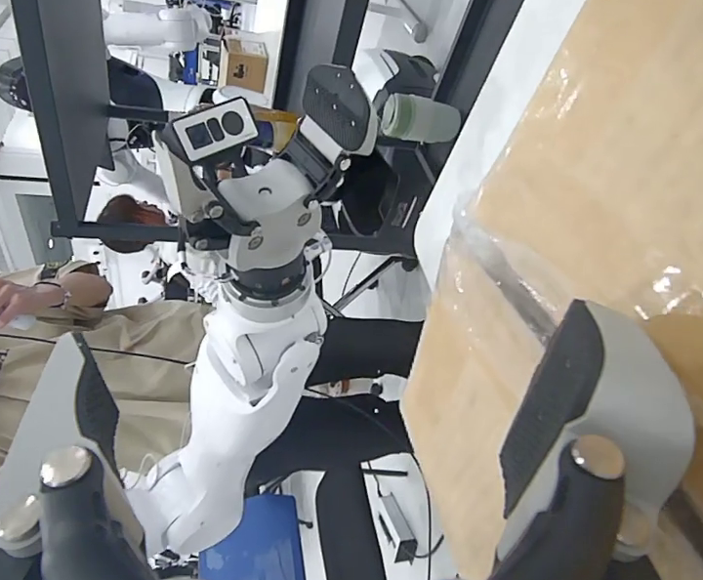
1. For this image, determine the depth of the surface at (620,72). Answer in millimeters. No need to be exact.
116 millimeters
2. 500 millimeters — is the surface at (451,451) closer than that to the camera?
yes
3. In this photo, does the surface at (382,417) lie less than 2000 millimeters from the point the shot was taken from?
yes
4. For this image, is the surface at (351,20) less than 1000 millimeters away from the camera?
yes
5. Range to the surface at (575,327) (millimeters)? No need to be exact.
95 millimeters
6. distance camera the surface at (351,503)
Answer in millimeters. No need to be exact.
1098 millimeters
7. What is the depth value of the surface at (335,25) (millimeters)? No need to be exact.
545 millimeters
